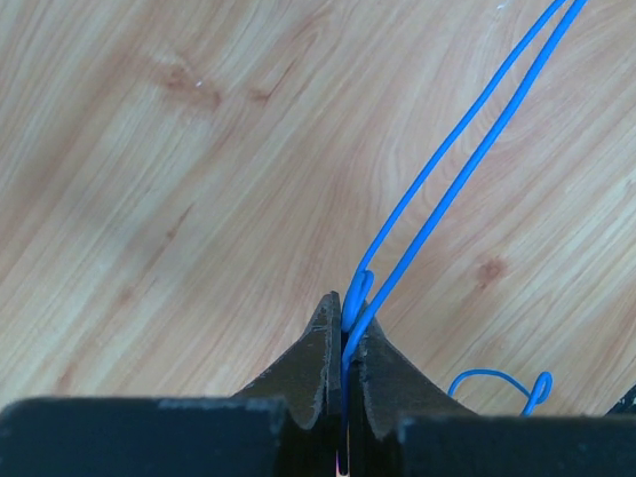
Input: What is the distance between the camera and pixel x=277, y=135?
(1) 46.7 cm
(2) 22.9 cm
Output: 2
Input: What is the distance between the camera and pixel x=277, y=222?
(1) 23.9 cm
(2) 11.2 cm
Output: 1
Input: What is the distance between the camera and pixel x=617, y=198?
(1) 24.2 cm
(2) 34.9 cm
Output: 1
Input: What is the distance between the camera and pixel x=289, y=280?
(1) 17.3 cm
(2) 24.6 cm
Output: 2
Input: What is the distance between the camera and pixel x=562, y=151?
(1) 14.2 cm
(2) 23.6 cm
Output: 2
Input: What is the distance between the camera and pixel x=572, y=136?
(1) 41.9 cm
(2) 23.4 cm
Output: 2
